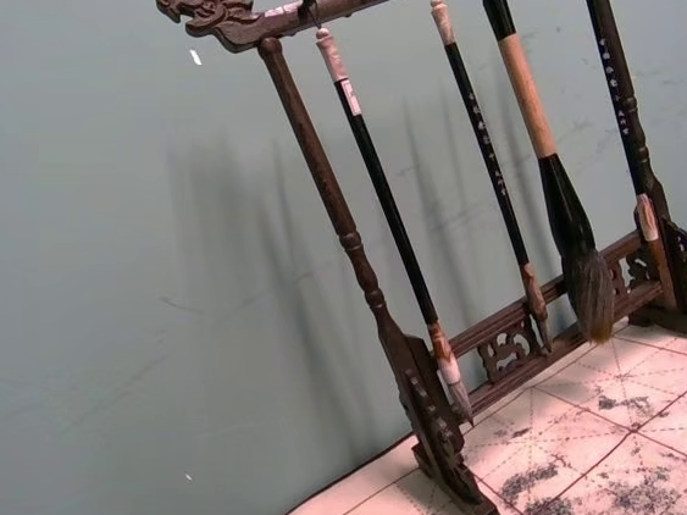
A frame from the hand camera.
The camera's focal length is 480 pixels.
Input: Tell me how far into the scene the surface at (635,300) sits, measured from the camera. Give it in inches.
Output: 13.1 in
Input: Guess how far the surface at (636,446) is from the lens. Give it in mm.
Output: 265 mm
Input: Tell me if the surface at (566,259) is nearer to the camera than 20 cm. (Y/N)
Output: N
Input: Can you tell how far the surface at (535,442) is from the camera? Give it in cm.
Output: 29.0 cm
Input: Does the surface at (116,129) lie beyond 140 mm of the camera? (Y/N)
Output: Y
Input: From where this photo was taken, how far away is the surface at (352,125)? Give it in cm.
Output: 28.4 cm
